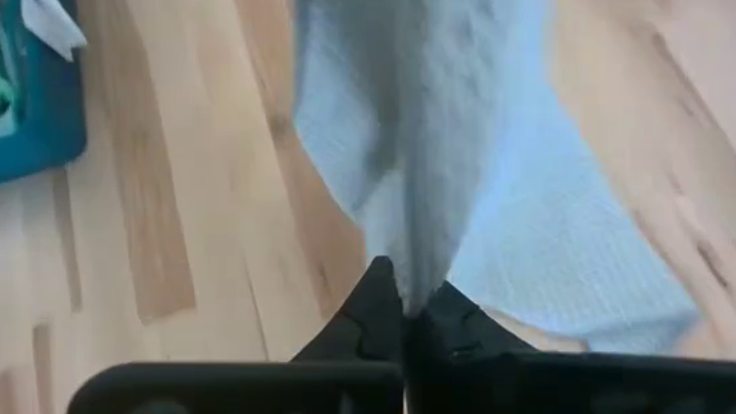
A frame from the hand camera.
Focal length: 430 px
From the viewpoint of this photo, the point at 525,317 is 286 mm away.
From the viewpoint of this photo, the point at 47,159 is 337 mm away.
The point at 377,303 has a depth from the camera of 79 mm.
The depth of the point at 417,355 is 78 mm.
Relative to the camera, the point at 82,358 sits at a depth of 311 mm.
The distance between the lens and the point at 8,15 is 312 mm.
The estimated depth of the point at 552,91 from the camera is 329 mm.
